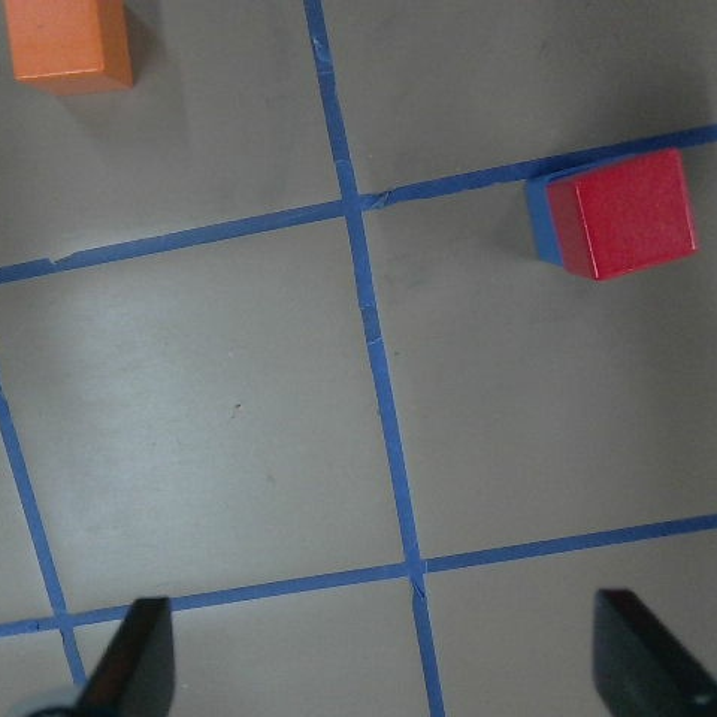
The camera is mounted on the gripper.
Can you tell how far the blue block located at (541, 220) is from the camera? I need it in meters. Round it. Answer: Looks like 0.39 m.
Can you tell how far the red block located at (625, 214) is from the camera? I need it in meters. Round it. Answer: Looks like 0.32 m.
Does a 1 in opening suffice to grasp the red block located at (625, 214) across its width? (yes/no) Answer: no
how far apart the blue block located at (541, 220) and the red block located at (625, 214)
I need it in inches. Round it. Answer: I get 3 in.
